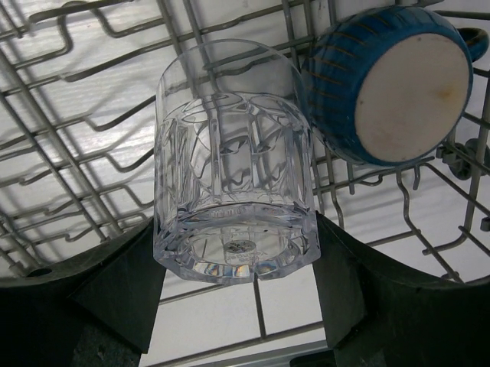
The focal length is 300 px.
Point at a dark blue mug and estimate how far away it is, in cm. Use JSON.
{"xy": [388, 72], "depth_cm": 13.8}
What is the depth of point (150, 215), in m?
0.254
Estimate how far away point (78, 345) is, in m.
0.072
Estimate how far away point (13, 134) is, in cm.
20.6
